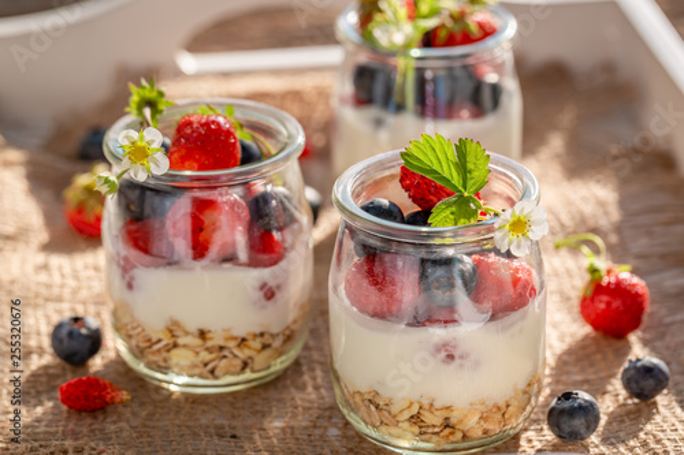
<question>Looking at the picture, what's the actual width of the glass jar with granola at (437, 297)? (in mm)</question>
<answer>63 millimetres</answer>
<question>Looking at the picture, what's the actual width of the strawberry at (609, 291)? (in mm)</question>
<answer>23 millimetres</answer>
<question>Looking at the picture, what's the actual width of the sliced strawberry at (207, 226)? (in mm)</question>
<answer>21 millimetres</answer>
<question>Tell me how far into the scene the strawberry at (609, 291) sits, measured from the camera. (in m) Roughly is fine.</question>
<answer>0.52 metres</answer>
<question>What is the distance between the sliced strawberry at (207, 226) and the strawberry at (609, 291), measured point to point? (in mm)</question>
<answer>148 millimetres</answer>
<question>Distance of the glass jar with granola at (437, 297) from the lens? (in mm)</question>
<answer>434 millimetres</answer>
